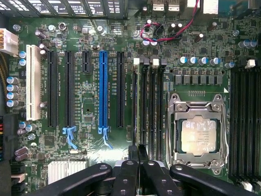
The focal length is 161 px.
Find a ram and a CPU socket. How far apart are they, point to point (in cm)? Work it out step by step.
Ram: pixel (136, 107), depth ~ 19.5 cm
CPU socket: pixel (198, 131), depth ~ 19.6 cm
Difference in the image plane ~ 8.1 cm
Depth difference = 19.6 - 19.5 = 0.1 cm
Straight-line distance = sqrt(difference in the image plane**2 + depth difference**2) = sqrt(8.1**2 + 0.1**2) = 8.1 cm
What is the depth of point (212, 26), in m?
0.191
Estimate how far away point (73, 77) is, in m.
0.194
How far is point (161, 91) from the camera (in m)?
0.198
